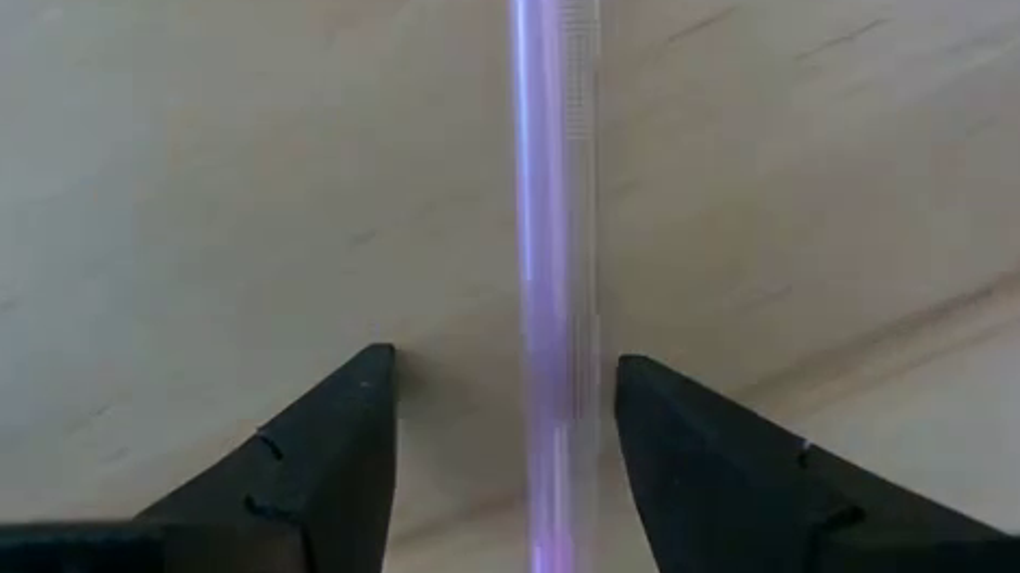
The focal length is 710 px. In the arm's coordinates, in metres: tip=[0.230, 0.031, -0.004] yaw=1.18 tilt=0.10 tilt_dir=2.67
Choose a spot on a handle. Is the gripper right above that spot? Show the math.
Handle: pixel (545, 233)
Where the gripper would land: (515, 382)
Offset right in the image ≈ 0.004 m
Offset up in the image ≈ 0.025 m
Image right, in the arm's axes = (cos(yaw), sin(yaw)) = (cos(1.18), sin(1.18)) = (0.381, 0.925)
Image up, in the arm's axes = (-sin(yaw), cos(yaw)) = (-0.925, 0.381)
Move = offset right · image right + offset up · image up = 0.004 · (0.381, 0.925) + 0.025 · (-0.925, 0.381) = (-0.022, 0.013) m
Target = tip + move = (0.230, 0.031) + (-0.022, 0.013) = (0.208, 0.044) m
Distance to move = √((-0.022)² + 0.013²) = 0.026 m
Lined up (within 0.02 m)? 0.026 ≥ 0.02, so no
